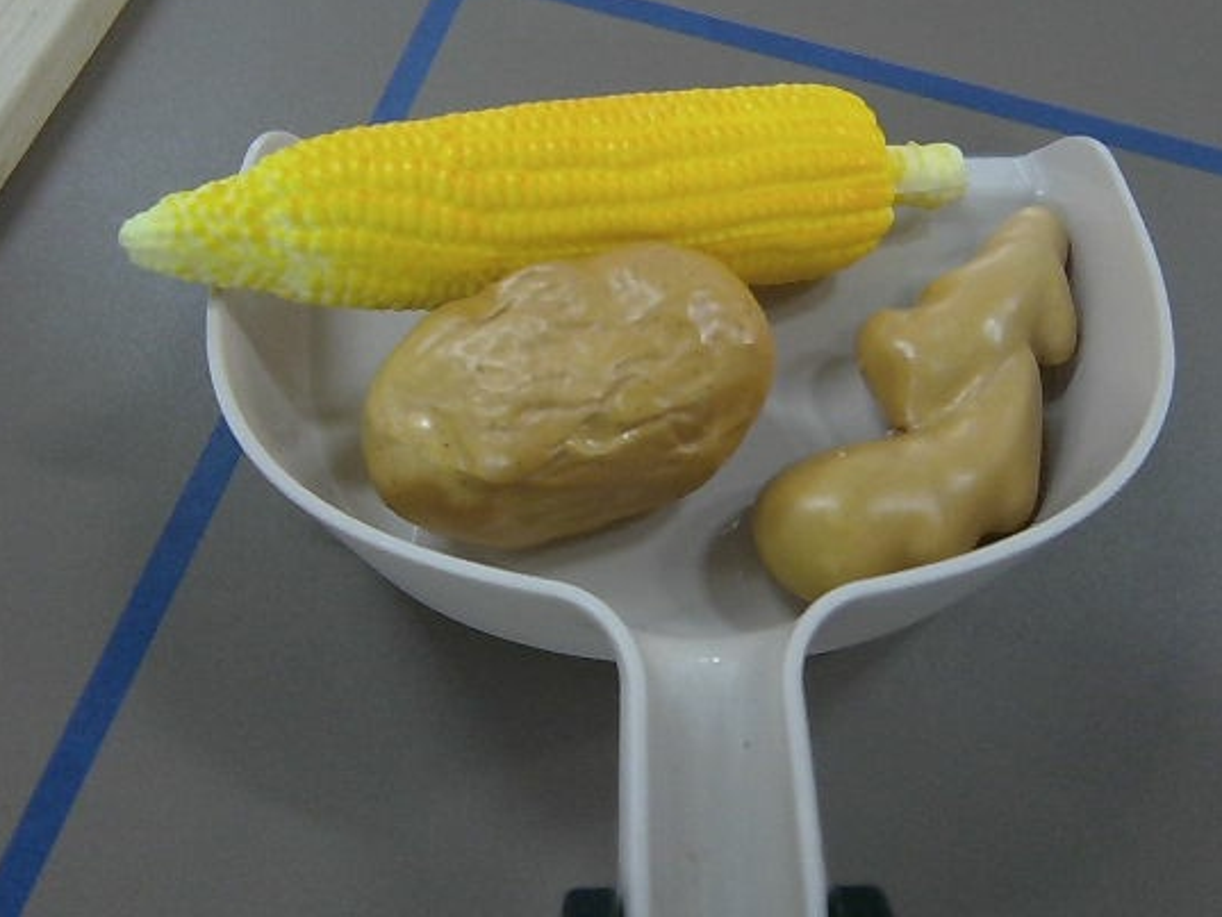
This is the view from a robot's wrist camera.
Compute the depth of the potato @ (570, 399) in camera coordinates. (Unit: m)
The depth is 0.206 meters.

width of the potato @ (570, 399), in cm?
About 5.6 centimeters, judging by the image.

